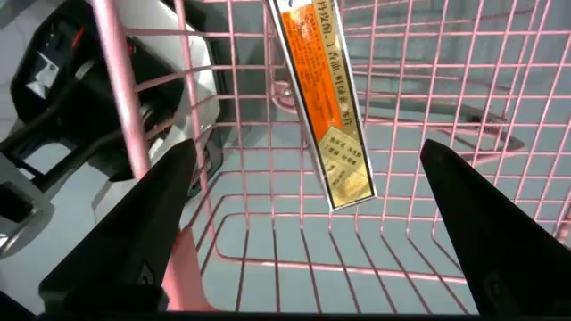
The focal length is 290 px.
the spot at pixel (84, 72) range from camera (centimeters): 62.5
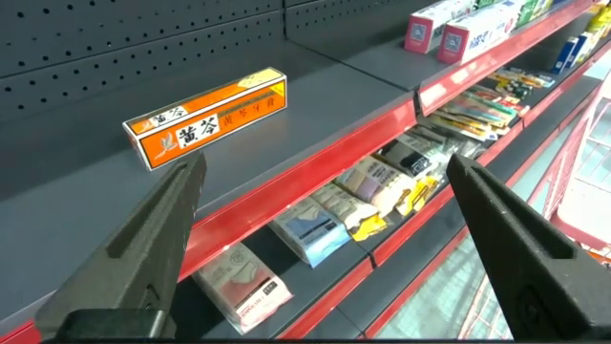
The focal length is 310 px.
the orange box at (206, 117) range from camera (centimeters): 34.0
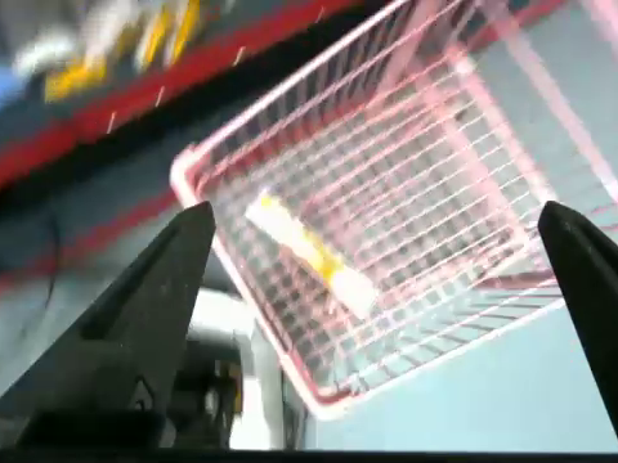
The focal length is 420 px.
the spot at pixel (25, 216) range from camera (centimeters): 111.8
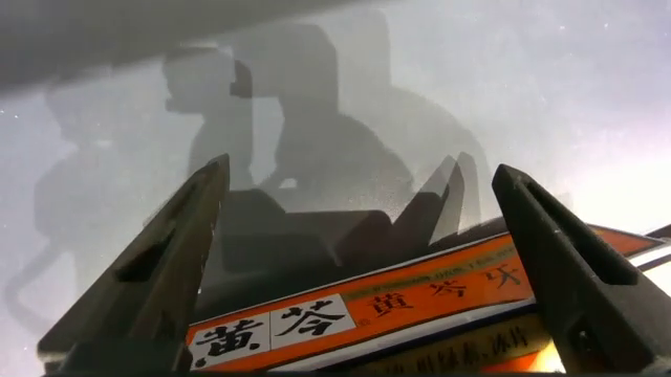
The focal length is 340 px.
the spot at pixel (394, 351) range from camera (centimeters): 10.7
